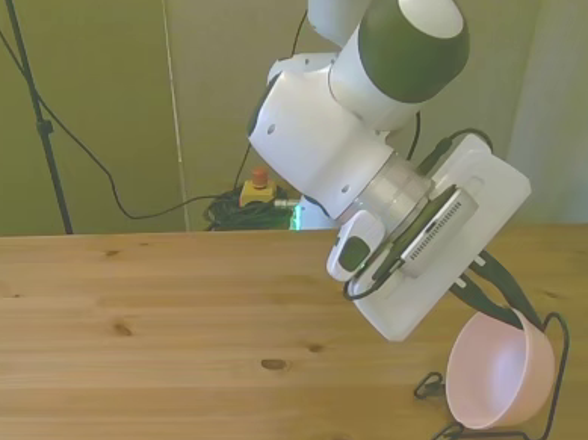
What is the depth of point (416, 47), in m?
0.494
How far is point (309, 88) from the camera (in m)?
0.558
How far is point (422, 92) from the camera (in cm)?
52.3
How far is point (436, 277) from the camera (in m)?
0.564
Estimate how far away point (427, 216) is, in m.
0.550
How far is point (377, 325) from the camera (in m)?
0.569
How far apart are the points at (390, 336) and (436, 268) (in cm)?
7.7
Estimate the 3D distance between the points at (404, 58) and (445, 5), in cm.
6.0
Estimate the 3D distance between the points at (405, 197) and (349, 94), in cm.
11.2
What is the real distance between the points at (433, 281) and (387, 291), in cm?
4.3
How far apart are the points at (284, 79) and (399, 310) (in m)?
0.242
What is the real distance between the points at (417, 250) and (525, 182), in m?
0.114
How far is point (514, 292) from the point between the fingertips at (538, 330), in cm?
4.8
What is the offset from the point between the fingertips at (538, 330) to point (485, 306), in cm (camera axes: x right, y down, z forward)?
-5.5, -2.4, -0.9
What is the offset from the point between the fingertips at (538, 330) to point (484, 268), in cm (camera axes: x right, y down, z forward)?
-5.7, -6.0, -1.2
